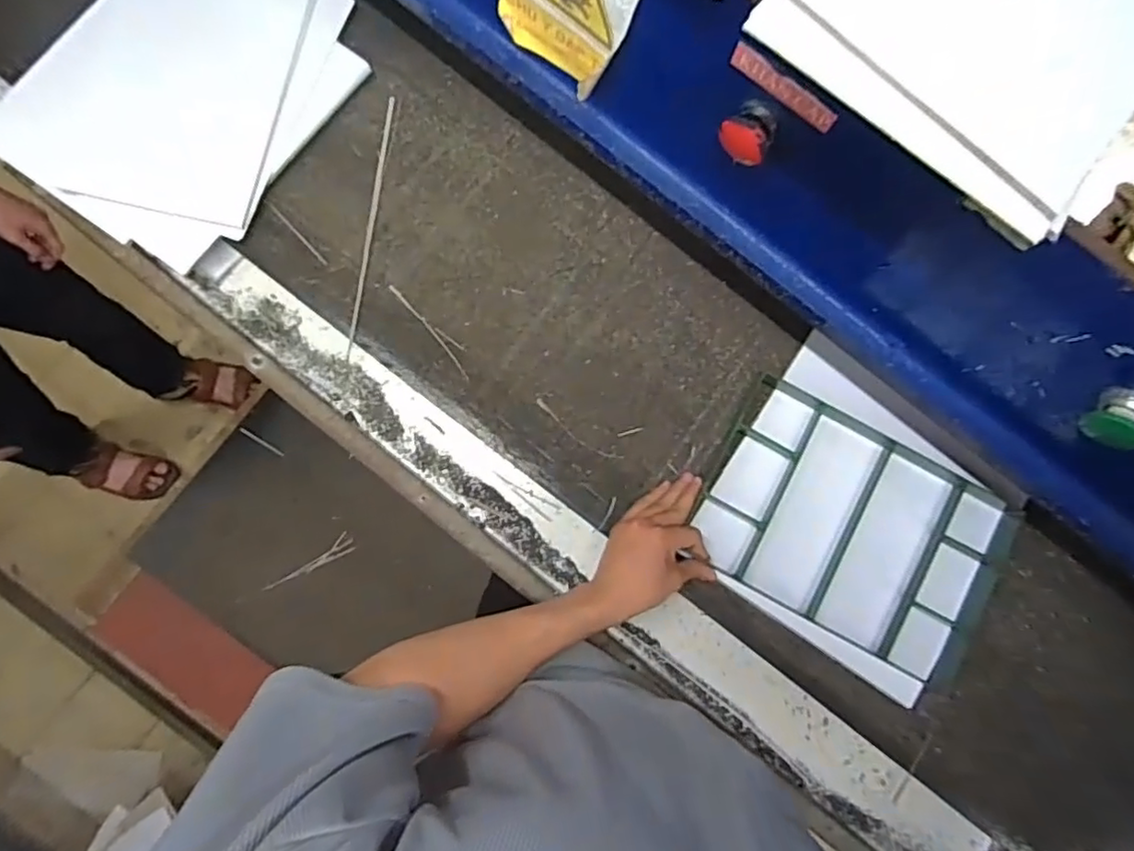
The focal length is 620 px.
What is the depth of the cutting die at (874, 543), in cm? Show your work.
Edges: (716, 476), (976, 620)
True size ≈ 30.5 cm
Size in the image = √((976 − 716)² + (620 − 476)²) = 297 px
Depth = focal length × true size ÷ size in the image = 620 × 30.5 ÷ 297 = 63.7 cm
